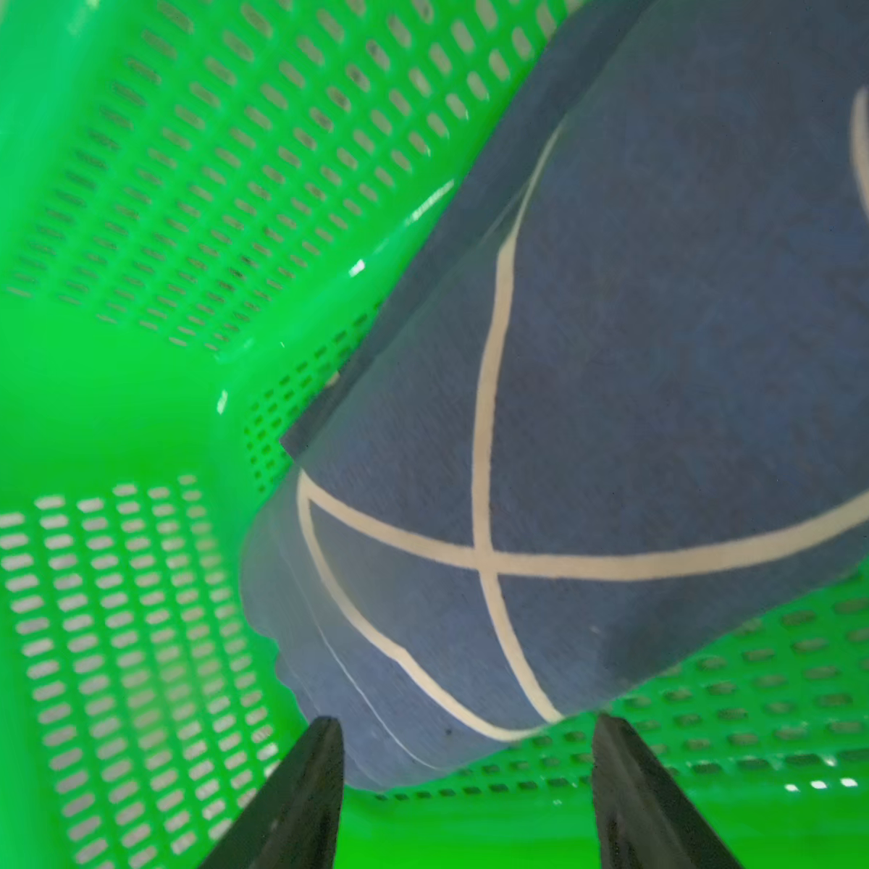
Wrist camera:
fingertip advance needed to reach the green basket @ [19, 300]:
0.10 meters
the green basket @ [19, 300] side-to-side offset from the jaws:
0.15 meters left
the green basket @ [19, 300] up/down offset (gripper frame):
0.06 meters up
